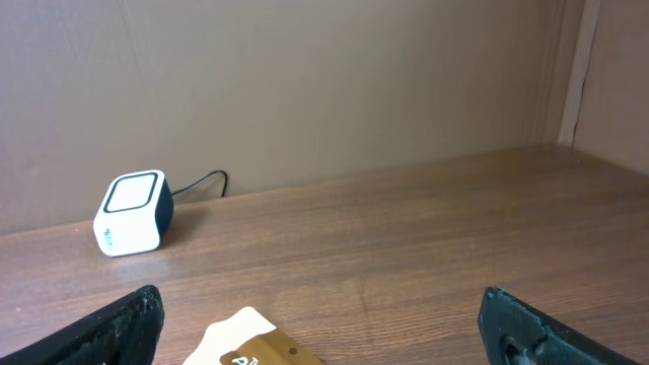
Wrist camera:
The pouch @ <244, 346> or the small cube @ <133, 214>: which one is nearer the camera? the pouch
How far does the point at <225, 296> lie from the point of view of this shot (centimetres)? 38.0 centimetres
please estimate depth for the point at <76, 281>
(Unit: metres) 0.447 metres
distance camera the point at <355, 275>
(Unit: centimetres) 38.5 centimetres
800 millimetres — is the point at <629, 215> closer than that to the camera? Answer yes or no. yes
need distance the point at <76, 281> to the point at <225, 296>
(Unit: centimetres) 23.5 centimetres
